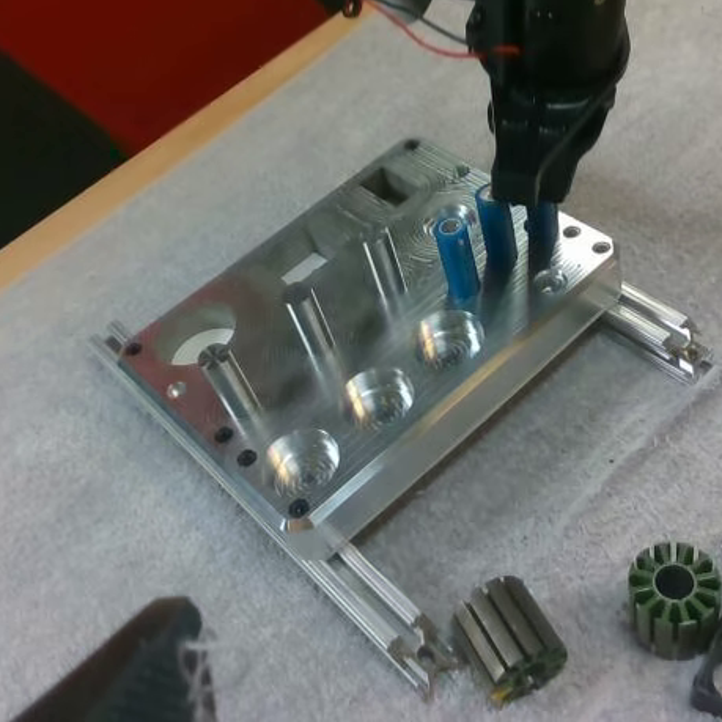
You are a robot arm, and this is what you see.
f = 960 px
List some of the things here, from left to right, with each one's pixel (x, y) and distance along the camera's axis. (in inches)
metal cylinder: [219, 364]; 18.9 in
metal cylinder: [302, 305]; 19.6 in
silver metal plate: [329, 367]; 20.5 in
metal cylinder: [379, 250]; 20.5 in
metal cylinder: [510, 644]; 16.7 in
metal cylinder: [674, 589]; 16.9 in

